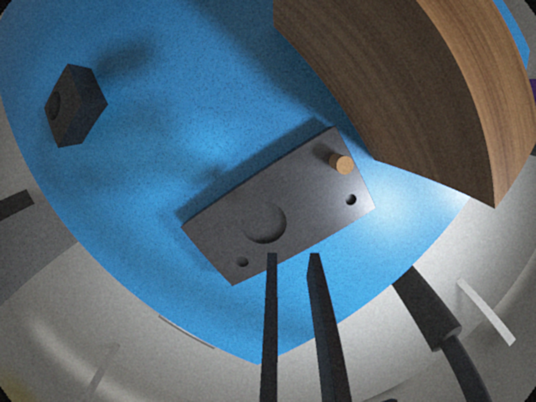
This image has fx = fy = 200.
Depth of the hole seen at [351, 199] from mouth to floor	0.6 centimeters
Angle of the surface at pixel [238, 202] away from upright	90°
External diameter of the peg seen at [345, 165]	1.2 centimeters
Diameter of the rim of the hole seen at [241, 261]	1.2 centimeters
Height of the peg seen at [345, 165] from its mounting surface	1.9 centimeters
